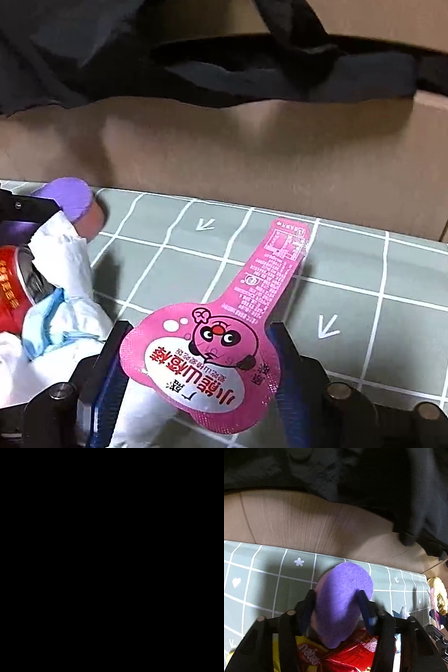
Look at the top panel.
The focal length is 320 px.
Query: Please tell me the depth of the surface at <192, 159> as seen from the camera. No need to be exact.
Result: 23 centimeters
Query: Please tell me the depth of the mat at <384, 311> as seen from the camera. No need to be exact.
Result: 16 centimeters
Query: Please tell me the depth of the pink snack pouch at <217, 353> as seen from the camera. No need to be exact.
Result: 9 centimeters
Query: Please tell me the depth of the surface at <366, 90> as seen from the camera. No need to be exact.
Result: 14 centimeters
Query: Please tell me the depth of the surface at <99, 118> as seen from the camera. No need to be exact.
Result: 23 centimeters
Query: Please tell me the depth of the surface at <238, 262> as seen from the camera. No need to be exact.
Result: 20 centimeters
